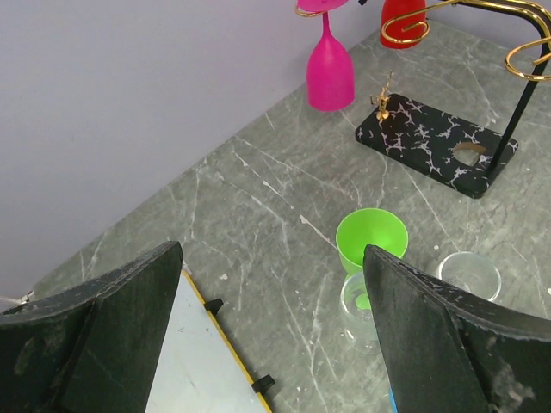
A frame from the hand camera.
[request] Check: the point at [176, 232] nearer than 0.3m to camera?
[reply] no
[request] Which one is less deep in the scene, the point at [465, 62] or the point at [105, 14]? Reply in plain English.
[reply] The point at [105, 14] is nearer.
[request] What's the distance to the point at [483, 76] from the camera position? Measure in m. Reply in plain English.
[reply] The camera is 0.708m from the point at [483, 76].
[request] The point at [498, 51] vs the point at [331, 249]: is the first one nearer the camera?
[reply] no
